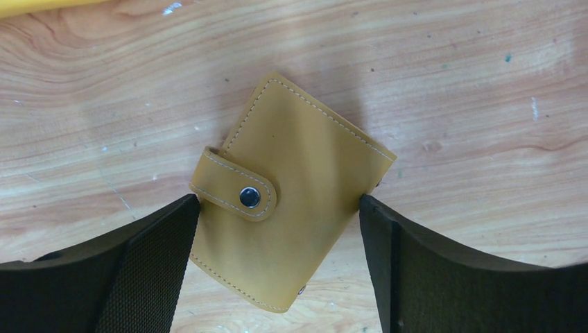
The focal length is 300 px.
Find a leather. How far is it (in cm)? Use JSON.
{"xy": [295, 152], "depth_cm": 13.6}
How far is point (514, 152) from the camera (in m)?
0.149
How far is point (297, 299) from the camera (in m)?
0.176
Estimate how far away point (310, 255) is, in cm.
14.7
